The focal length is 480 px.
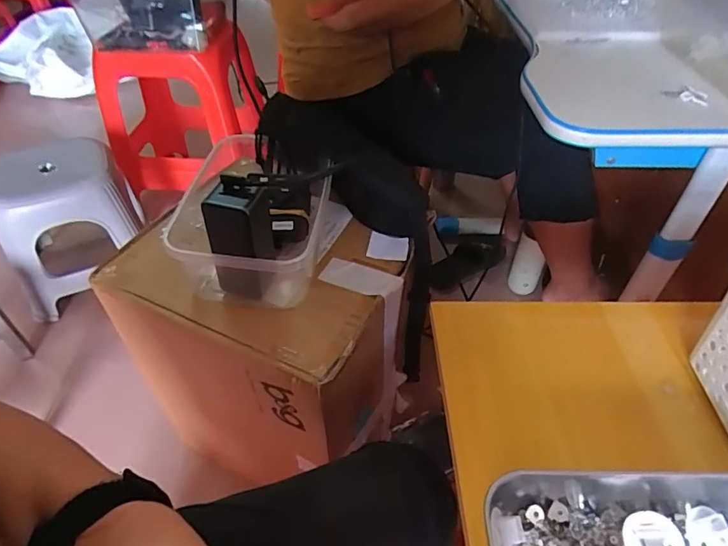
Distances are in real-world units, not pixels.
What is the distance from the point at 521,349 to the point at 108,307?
517 millimetres

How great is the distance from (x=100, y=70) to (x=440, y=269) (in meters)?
1.073

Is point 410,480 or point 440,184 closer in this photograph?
point 410,480

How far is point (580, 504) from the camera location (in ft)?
1.075

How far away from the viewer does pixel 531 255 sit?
1077 mm

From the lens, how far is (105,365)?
116.0cm

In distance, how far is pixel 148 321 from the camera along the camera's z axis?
0.595 metres

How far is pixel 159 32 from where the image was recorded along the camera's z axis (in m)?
1.158

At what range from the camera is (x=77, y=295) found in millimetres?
1171

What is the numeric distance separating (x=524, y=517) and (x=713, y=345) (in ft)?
0.715

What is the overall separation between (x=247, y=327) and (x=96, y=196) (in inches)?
29.21

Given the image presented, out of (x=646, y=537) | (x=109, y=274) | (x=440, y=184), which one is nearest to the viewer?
(x=646, y=537)

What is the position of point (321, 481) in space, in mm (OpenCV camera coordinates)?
(-38, 185, 420)

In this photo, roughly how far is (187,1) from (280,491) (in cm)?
122.1

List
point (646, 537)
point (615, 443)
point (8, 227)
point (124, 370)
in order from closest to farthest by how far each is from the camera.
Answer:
point (646, 537), point (615, 443), point (8, 227), point (124, 370)

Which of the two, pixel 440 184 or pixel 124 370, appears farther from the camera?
pixel 440 184

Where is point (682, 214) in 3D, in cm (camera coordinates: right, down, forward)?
(45.5, -8.4, 68.6)

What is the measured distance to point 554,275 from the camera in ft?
3.217

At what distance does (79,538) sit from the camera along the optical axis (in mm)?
213

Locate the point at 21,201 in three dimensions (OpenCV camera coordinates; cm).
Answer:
(-73.8, -15.5, 101.1)

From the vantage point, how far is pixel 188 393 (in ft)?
2.285

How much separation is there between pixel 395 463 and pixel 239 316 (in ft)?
0.807

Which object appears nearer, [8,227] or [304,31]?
[304,31]
